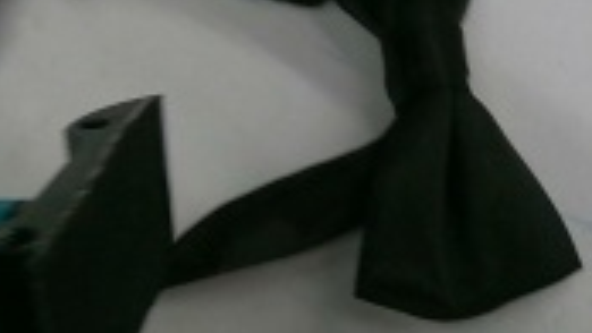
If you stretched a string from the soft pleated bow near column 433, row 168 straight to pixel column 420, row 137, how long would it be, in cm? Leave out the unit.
0.6
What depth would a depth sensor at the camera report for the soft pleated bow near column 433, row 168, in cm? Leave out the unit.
12.9
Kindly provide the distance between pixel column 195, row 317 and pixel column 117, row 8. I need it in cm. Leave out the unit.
7.1
